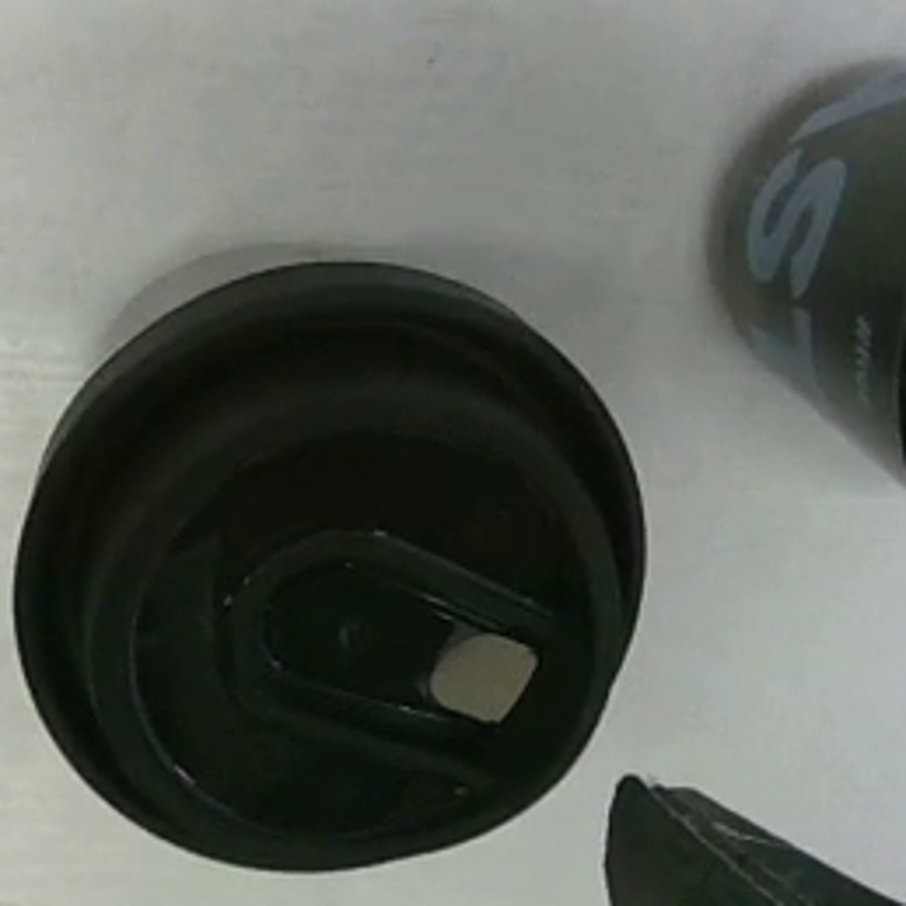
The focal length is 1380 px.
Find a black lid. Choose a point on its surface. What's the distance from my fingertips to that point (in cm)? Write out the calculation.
Where the fingertips would meet: at (252, 729), depth: about 14.9 cm
Black lid: at (330, 568), depth: about 17.5 cm
Forward = object depth - fingertip depth = 17.5 - 14.9 = 2.6 cm
Right of the fingertips: about 0.9 cm
Down from the fingertips: about -1.7 cm
Total distance = sqrt(forward^2 + right^2 + down^2) = sqrt(2.6^2 + 0.9^2 + (-1.7)^2) = 3.2 cm
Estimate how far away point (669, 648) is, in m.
0.32
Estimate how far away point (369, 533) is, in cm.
17.2
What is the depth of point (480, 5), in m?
0.25
